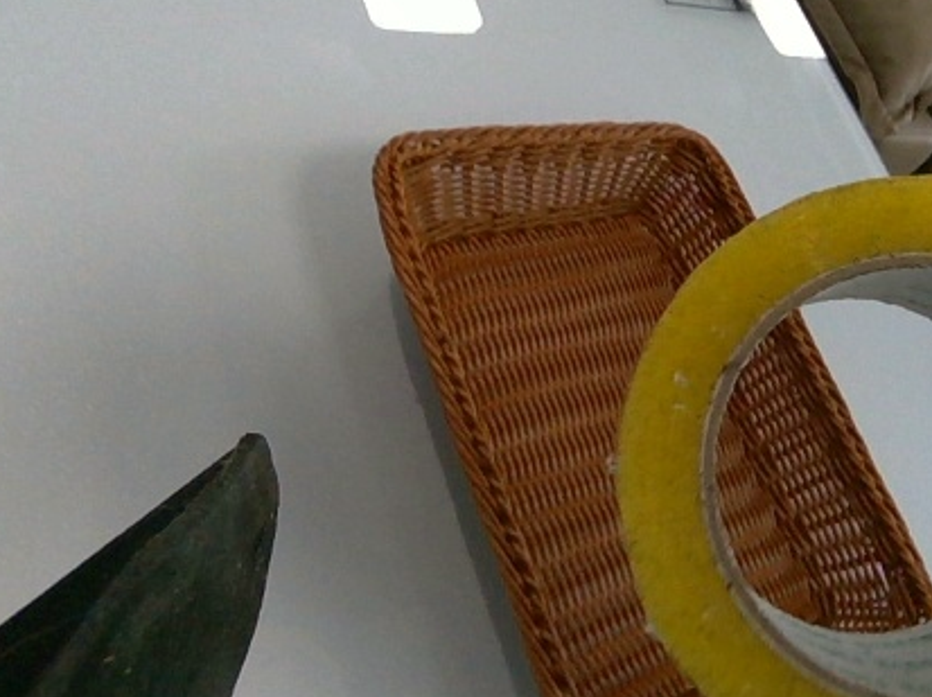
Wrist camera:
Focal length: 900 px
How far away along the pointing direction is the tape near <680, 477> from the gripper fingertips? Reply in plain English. The approach depth from the fingertips to the tape near <680, 477> is about 3.1 cm.
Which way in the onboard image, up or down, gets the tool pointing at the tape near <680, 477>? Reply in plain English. For the fingers to point right at the tape near <680, 477>, the wrist-cam view says move down.
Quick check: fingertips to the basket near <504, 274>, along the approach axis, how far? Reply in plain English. In the gripper's forward direction, the gap from the tips to the basket near <504, 274> measures 37.6 cm.
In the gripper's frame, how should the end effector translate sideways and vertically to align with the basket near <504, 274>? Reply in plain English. Aligning the claw with the basket near <504, 274> in the gripper frame takes 3.3 cm to the left and 18.5 cm down.
